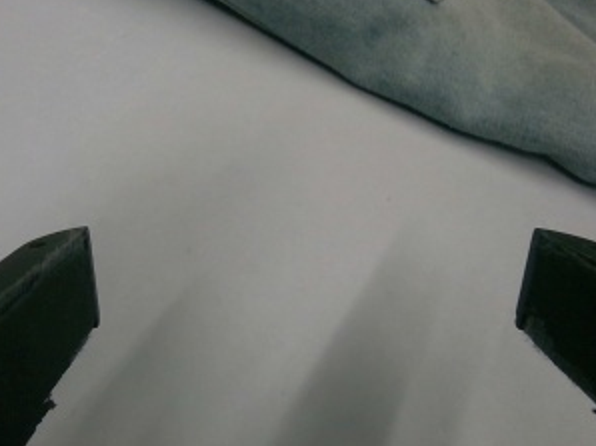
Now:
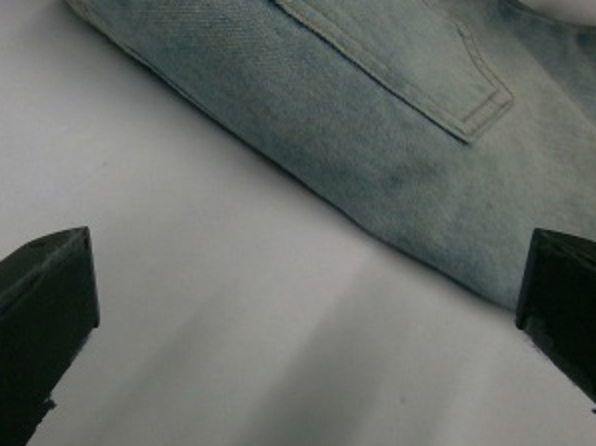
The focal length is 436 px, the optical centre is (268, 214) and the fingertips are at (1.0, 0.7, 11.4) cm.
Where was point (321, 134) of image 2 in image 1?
out of view
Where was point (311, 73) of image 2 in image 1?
out of view
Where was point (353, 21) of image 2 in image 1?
out of view
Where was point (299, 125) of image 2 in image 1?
out of view
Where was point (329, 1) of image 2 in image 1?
out of view
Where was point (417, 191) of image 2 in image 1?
[392, 40]
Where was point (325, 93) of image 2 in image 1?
out of view
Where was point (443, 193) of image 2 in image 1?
[414, 42]
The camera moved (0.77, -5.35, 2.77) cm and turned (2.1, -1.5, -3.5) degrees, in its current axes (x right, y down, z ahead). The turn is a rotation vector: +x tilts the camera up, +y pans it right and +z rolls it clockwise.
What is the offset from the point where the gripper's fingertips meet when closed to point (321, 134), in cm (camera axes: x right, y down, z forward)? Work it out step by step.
Same point in image 1: out of view, so can't triangulate
Depth ≈ 15.0 cm
Right of the camera = (x - centre x) × depth / focal length = (321 - 268) × 15.0 / 436 = 1.8 cm
Down from the camera = (y - centre y) × depth / focal length = (134 - 214) × 15.0 / 436 = -2.8 cm
From the fingertips = (right, down, depth) - fingertips = (1.8, -2.8, 15.0) - (1.0, 0.7, 11.4) = (0.8, -3.5, 3.6) cm
Would the fingertips close on that exact spot? no
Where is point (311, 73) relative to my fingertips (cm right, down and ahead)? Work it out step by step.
Same point in image 1: out of view, so can't triangulate
Depth ≈ 14.7 cm
Right of the camera = (x - centre x) × depth / focal length = (311 - 268) × 14.7 / 436 = 1.4 cm
Down from the camera = (y - centre y) × depth / focal length = (73 - 214) × 14.7 / 436 = -4.8 cm
From the fingertips = (right, down, depth) - fingertips = (1.4, -4.8, 14.7) - (1.0, 0.7, 11.4) = (0.4, -5.5, 3.3) cm
Would the fingertips close on that exact spot? no
